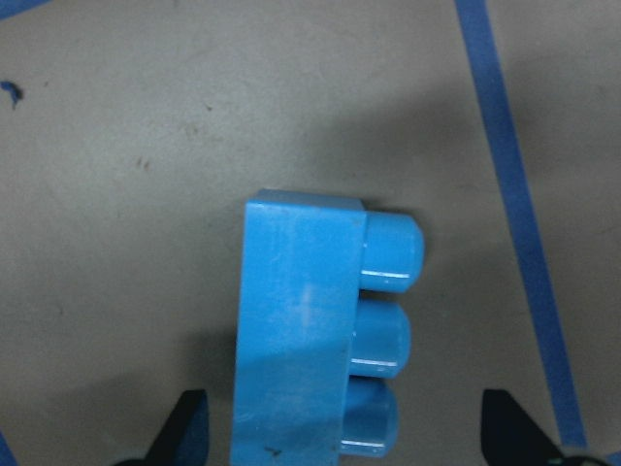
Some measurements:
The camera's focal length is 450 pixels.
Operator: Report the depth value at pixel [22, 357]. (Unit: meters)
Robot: 0.187 m.
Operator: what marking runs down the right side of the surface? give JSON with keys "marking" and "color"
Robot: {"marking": "stripe", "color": "blue"}
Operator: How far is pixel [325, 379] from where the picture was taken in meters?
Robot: 0.151 m.
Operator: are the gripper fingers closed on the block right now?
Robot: No, they're open.
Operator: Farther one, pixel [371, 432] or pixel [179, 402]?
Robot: Pixel [371, 432].
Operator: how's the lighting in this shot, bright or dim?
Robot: It's fairly dim, with soft shadows around the block.
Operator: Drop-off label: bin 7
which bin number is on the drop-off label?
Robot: bin 7
